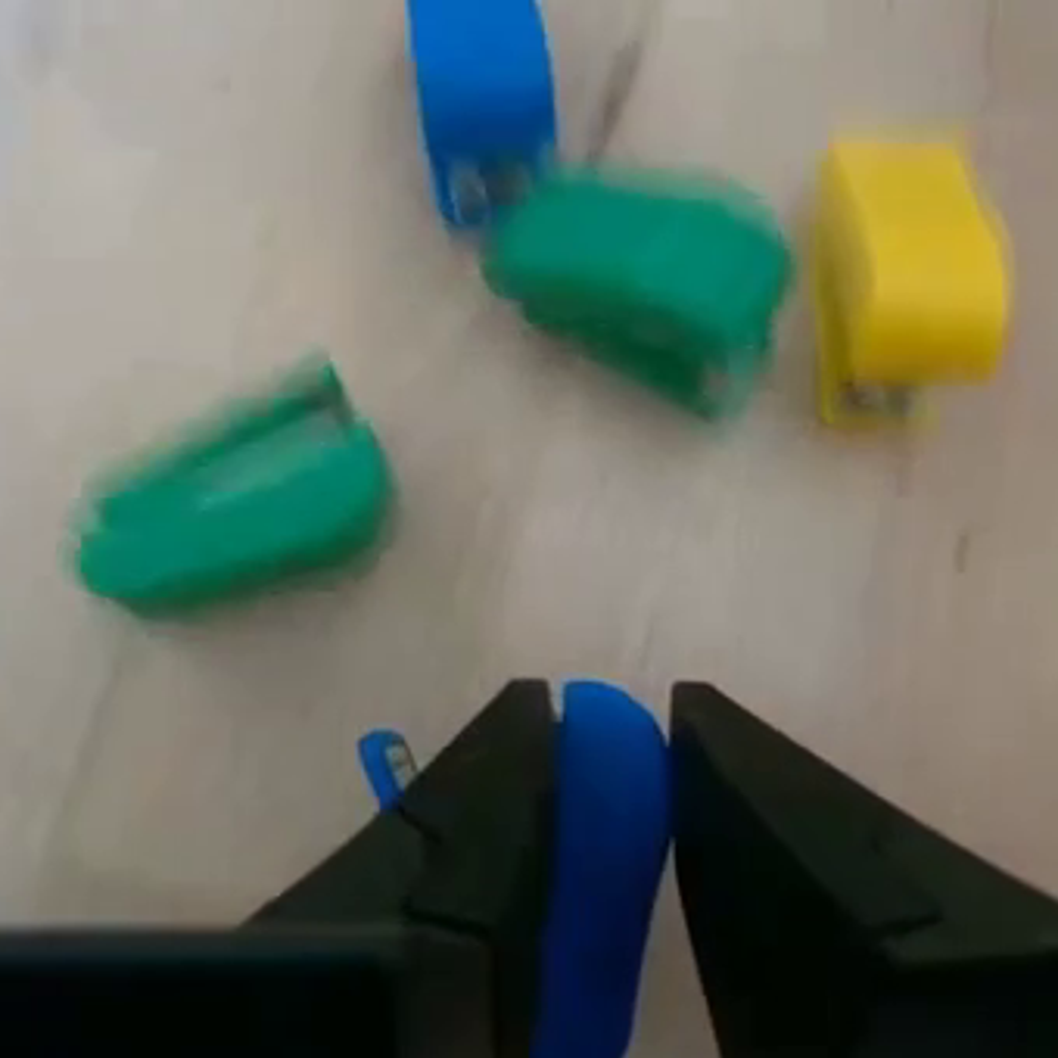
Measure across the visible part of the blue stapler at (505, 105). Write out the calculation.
Actual span ≈ 1.7 cm
Edge pixels: (422, 116), (552, 100)
Span in the image = √((552 - 422)² + (116 - 100)²) = 131 px
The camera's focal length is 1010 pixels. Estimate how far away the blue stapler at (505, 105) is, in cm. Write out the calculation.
Depth = focal length × actual span / span in the image = 1010 × 1.7 / 131 = 13.1 cm
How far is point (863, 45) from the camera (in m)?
0.155
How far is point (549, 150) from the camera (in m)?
0.137
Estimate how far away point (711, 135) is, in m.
0.151
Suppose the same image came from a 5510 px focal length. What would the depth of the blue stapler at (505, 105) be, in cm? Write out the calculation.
Depth = focal length × actual span / span in the image = 5510 × 1.7 / 131 = 71.5 cm
